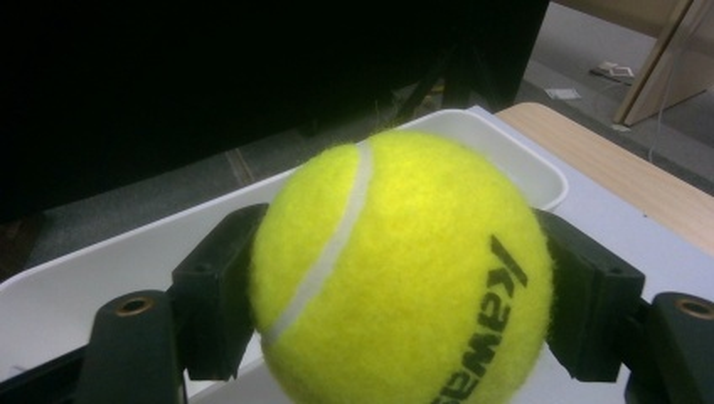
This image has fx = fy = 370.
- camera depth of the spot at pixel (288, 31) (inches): 40.5
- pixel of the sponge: Sponge not found.
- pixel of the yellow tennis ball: (403, 273)
